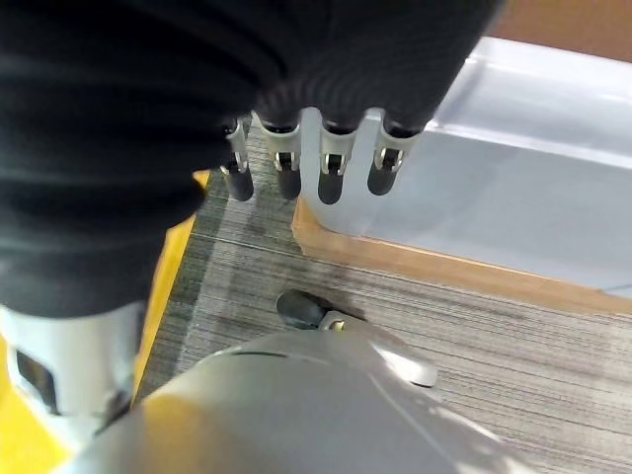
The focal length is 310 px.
[request] What's the distance from my viewpoint to pixel <591, 179>?
[reply] 7.2 in
[request] Please identify which of pixel <395, 421> and pixel <16, 215> is nearest the camera.
[reply] pixel <16, 215>
[request] Which is nearer to the camera, would you say: pixel <276, 113> or pixel <623, 74>?
[reply] pixel <276, 113>
[request] How far apart are pixel <395, 421> and pixel <591, 179> in real space, point to point?
[reply] 7.3 in
